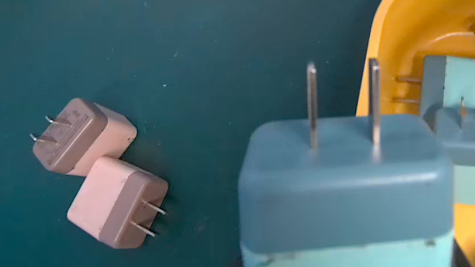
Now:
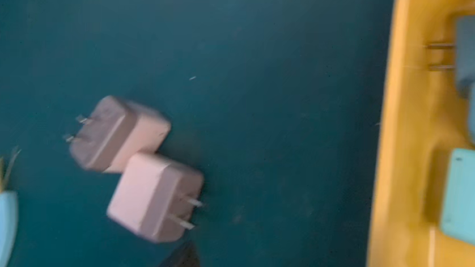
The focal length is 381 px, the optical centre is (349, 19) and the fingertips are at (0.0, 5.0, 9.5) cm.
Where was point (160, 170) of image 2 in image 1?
[125, 176]
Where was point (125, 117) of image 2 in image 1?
[93, 121]
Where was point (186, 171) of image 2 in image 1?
[151, 178]
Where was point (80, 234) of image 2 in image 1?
[35, 237]
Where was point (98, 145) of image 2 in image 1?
[63, 147]
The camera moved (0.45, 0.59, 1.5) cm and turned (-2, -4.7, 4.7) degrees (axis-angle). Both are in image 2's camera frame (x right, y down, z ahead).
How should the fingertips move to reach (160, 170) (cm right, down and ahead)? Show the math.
Same point in image 1: (125, 176)
Lens distortion: small, but non-square pixels can throw off triangulation
Estimated depth ≈ 23.2 cm
Right of the camera ≈ -11.5 cm
Down from the camera ≈ 8.6 cm
From the fingertips = (right, down, depth) - fingertips = (-11.5, 8.6, 23.2) - (0.0, 5.0, 9.5) = (-11.5, 3.6, 13.7) cm
Between the fingers? no
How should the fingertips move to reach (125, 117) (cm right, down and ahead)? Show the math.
Same point in image 1: (93, 121)
Lens distortion: small, but non-square pixels can throw off triangulation
Estimated depth ≈ 23.8 cm
Right of the camera ≈ -14.0 cm
Down from the camera ≈ 5.7 cm
From the fingertips = (right, down, depth) - fingertips = (-14.0, 5.7, 23.8) - (0.0, 5.0, 9.5) = (-14.0, 0.7, 14.3) cm
Between the fingers? no
